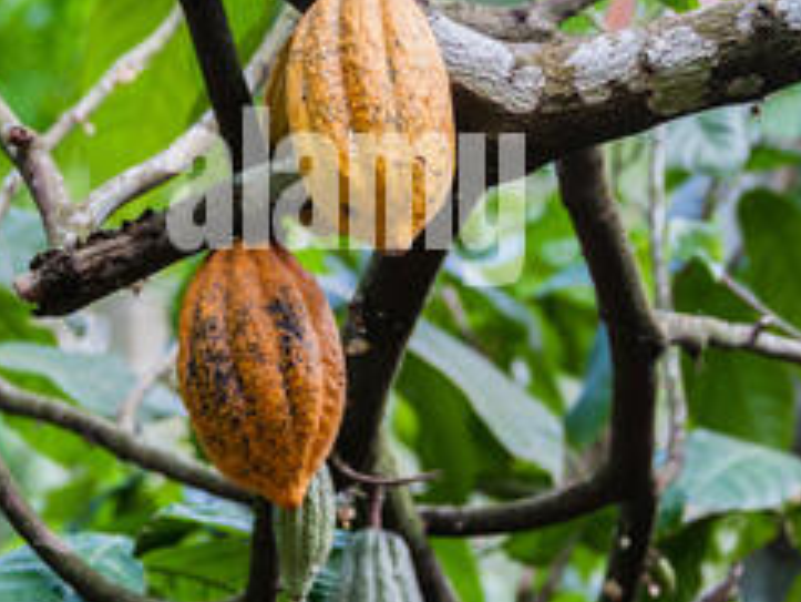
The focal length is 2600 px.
**Question:** How far away from the viewer does the yellow cocoa pod seen at <370, 111> sit?
**Answer:** 1.40 m

**Question:** Between the yellow cocoa pod seen at <370, 111> and the brown speckled cocoa pod seen at <260, 370>, what's the distance?
**Answer:** 0.18 m

**Question:** What's the z-distance of the brown speckled cocoa pod seen at <260, 370> from the camera?
**Answer:** 1.49 m

**Question:** What's the depth to point <370, 134>?
**Answer:** 1.40 m

**Question:** Range to point <360, 61>?
**Answer:** 1.40 m

**Question:** For this image, determine the depth of point <639, 98>.
**Answer:** 1.49 m

